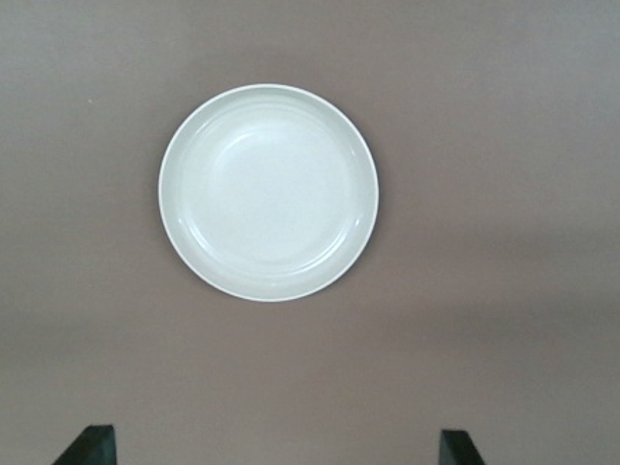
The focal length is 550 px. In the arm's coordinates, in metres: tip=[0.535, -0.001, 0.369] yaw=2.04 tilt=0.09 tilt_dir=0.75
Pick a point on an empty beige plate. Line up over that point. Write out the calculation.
Empty beige plate: pixel (267, 192)
Spot straight below the gripper: (293, 228)
Offset right in the picture ≈ -0.024 m
Offset up in the picture ≈ 0.035 m
Picture right, in the arm's axes = (cos(yaw), sin(yaw)) = (cos(2.04), sin(2.04)) = (-0.452, 0.892)
Picture up, in the arm's axes = (-sin(yaw), cos(yaw)) = (-0.892, -0.452)
Move = offset right · picture right + offset up · picture up = -0.024 · (-0.452, 0.892) + 0.035 · (-0.892, -0.452) = (-0.020, -0.037) m
Target = tip + move = (0.535, -0.001) + (-0.020, -0.037) = (0.515, -0.038) m
Distance to move = √((-0.020)² + (-0.037)²) = 0.042 m
Already lined up (within 0.02 m)? 0.042 ≥ 0.02, so no
